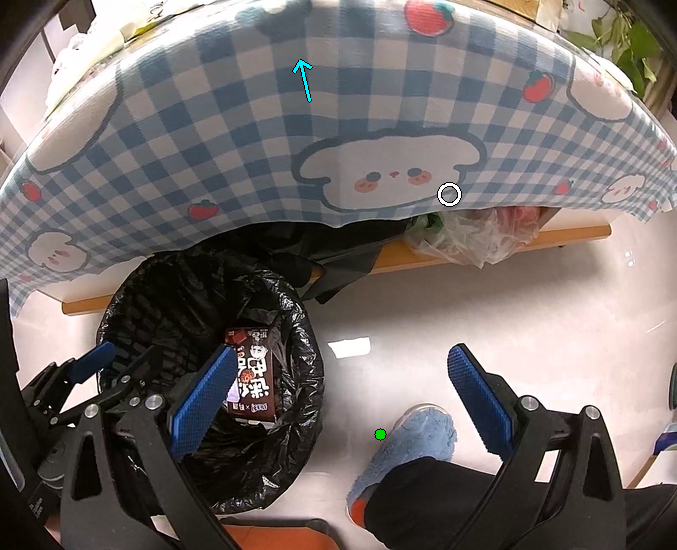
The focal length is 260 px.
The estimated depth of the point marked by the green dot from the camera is 39.6 cm.
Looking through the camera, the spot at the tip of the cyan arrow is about 8.2 cm away.
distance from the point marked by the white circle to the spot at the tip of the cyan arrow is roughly 14.5 cm
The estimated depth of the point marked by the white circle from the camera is 18.4 cm.
